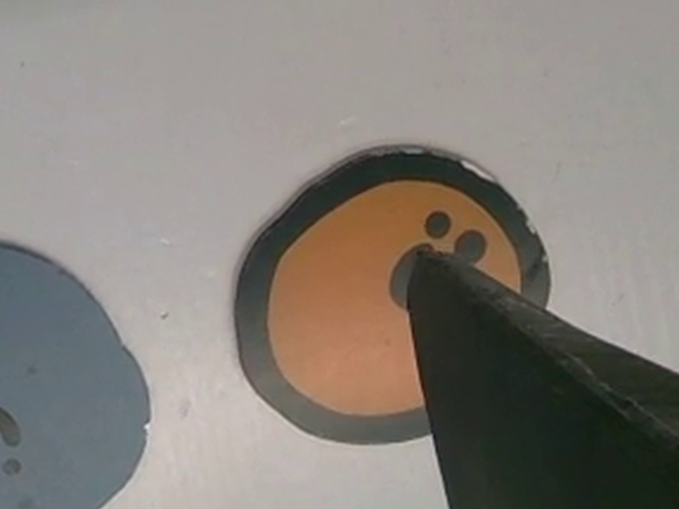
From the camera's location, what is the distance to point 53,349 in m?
0.260

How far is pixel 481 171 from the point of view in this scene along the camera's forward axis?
0.295 meters

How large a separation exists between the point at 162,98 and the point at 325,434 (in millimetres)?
105

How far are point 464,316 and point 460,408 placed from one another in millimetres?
12

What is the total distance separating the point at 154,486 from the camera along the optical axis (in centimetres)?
28.0

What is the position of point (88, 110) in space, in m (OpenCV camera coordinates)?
(-0.064, -0.037, 0.251)

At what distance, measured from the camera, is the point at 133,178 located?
0.259 m

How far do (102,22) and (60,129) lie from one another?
0.096 feet

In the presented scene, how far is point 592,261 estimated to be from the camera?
0.315m

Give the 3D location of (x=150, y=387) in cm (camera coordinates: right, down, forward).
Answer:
(-5.2, 3.5, 27.3)

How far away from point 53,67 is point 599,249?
167mm

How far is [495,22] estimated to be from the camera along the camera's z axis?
0.941 feet

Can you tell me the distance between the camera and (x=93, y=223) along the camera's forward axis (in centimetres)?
25.8

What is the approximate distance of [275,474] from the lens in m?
0.292

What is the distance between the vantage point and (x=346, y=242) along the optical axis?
284mm

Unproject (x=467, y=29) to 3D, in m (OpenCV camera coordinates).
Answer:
(0.034, -0.062, 0.284)
